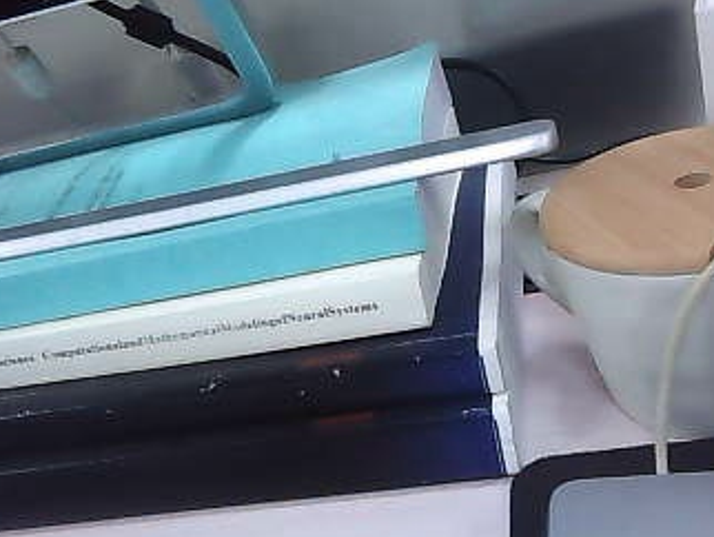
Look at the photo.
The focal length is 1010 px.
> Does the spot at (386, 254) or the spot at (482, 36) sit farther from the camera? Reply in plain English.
Comparing the spot at (482, 36) and the spot at (386, 254), the more distant object is the spot at (482, 36).
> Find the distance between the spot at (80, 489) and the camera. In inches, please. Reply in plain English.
From the lens, the spot at (80, 489) is about 15.4 inches away.
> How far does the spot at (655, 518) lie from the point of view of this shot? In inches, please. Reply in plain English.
The distance between the lens and the spot at (655, 518) is 11.4 inches.
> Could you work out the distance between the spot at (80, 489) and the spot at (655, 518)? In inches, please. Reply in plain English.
In the real scene, the spot at (80, 489) and the spot at (655, 518) are separated by 8.7 inches, point to point.
